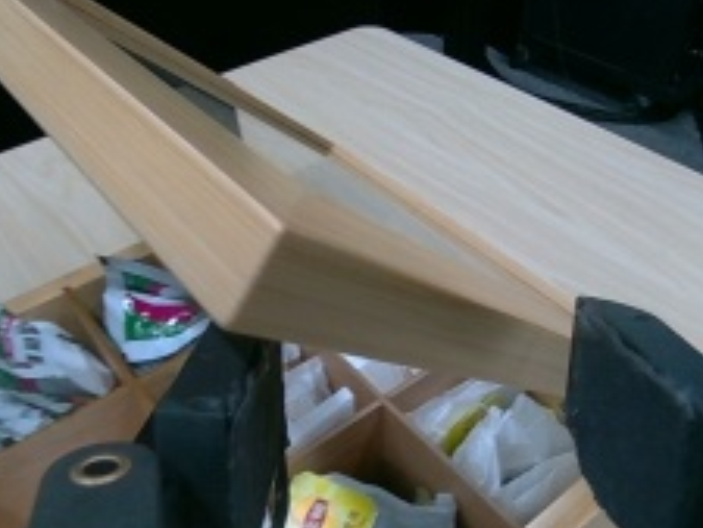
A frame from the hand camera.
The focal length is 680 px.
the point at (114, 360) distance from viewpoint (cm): 27.2
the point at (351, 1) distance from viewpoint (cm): 168.4
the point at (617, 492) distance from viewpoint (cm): 8.0
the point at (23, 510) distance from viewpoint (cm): 26.0
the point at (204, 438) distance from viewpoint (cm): 6.9
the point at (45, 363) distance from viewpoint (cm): 26.6
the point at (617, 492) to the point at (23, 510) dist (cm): 25.0
